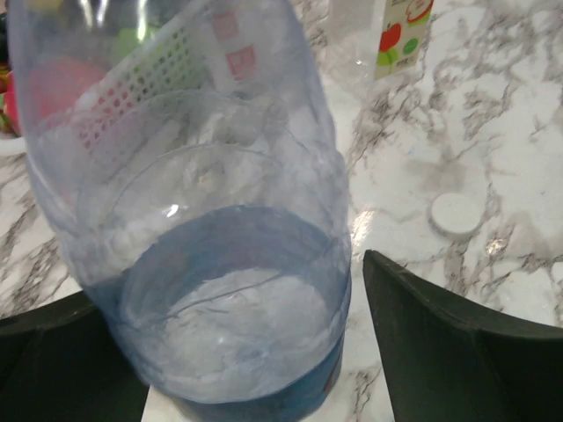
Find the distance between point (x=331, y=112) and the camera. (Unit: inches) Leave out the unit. 14.4
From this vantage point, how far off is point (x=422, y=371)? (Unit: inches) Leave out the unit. 3.5
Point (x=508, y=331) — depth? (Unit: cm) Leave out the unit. 6.5
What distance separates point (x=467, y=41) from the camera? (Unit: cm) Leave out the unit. 39.4
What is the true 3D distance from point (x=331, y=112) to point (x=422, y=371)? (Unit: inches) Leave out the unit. 12.4
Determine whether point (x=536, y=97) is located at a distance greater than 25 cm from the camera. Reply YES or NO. YES
